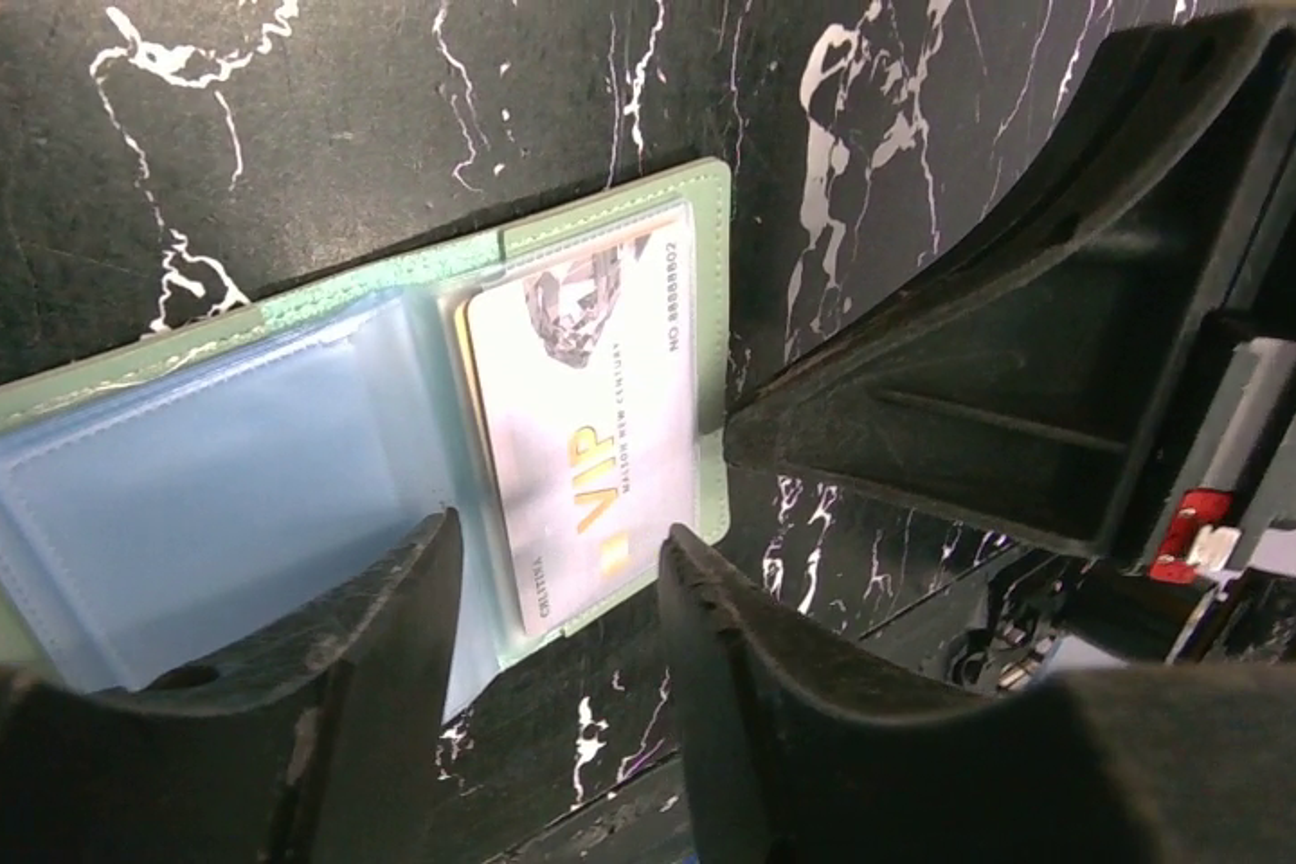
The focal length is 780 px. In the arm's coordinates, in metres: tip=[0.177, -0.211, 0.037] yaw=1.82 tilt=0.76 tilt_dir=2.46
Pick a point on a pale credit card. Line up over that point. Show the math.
Pale credit card: pixel (584, 324)
Where the gripper would land: (496, 489)
Error right in the image ≈ 0.021 m
Error up in the image ≈ 0.032 m
Image right, in the arm's axes = (cos(yaw), sin(yaw)) = (cos(1.82), sin(1.82)) = (-0.247, 0.969)
Image up, in the arm's axes = (-sin(yaw), cos(yaw)) = (-0.969, -0.247)
Move = error right × image right + error up × image up = 0.021 × (-0.247, 0.969) + 0.032 × (-0.969, -0.247) = (-0.036, 0.012) m
Goal = tip + move = (0.177, -0.211) + (-0.036, 0.012) = (0.141, -0.199) m
Length of the move = √((-0.036)² + 0.012²) = 0.038 m
Lined up already (within 0.02 m)? 0.038 ≥ 0.02, so no
